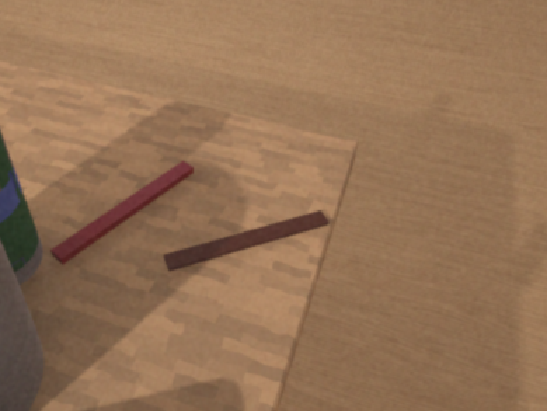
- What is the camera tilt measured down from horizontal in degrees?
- 45 degrees
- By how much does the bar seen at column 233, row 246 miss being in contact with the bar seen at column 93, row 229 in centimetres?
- 5 cm
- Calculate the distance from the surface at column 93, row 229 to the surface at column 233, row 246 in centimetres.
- 12 cm
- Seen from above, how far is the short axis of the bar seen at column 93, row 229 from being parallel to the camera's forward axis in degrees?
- 52 degrees
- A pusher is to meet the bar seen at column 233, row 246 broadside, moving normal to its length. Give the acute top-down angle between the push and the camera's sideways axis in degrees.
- 61 degrees
